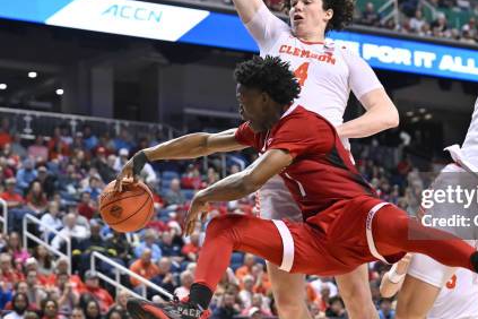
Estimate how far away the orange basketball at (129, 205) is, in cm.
617.2
